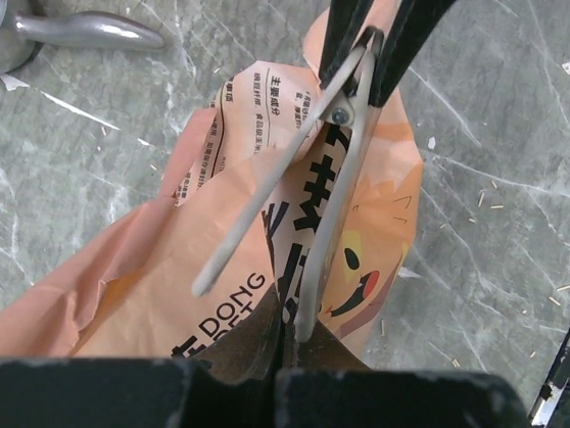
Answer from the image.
teleop check: sideways distance from claw to the grey metal scoop handle near (99,30)? Tell me briefly.
Estimate: 11.6 centimetres left.

The grey metal scoop handle near (99,30) — how far ahead of the fingertips along the approach axis? Tell me briefly.
Approx. 16.1 centimetres.

